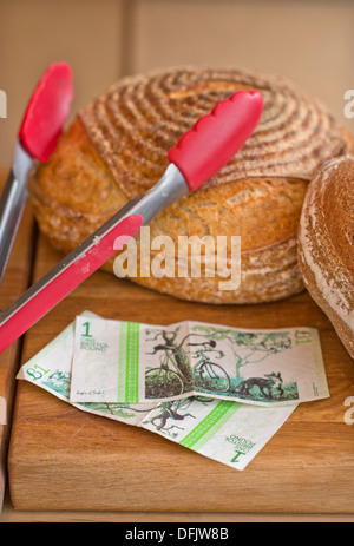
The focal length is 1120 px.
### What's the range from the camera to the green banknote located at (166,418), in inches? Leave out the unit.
22.7

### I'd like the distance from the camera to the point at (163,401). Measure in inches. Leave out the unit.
23.1

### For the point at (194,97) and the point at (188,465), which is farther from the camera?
point at (194,97)

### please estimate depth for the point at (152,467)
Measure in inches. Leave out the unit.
22.0

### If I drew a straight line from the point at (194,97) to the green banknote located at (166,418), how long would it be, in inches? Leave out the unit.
8.1

